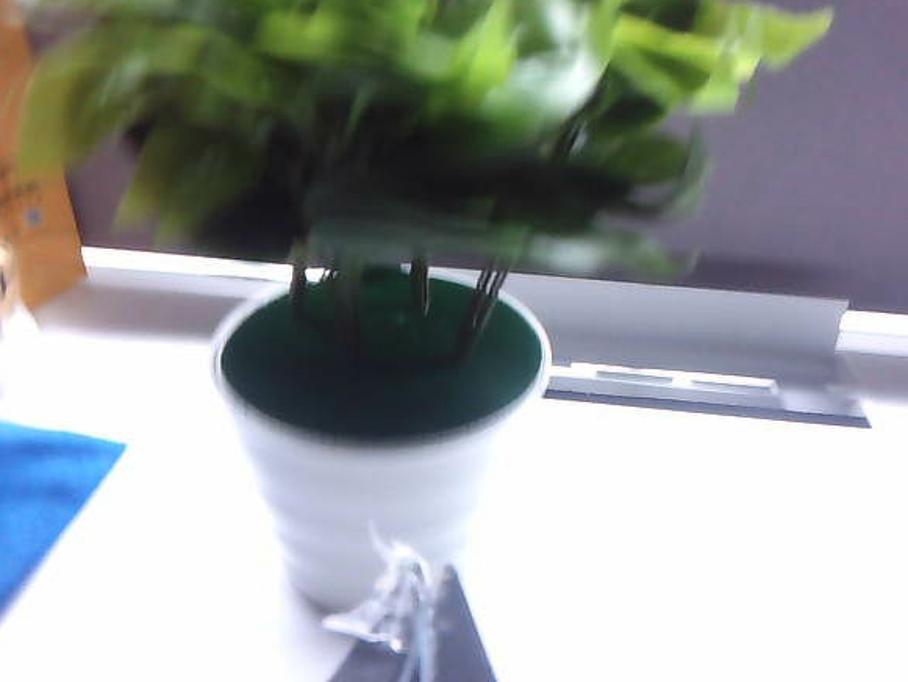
how far ahead along the gripper direction is the plant pot near 377,462
Give it in centimeters. A rough figure will do.
15
How far to the left or right of where the gripper is pointing is the plant pot near 377,462? Give it in centimeters. A rough figure will do.
4 to the left
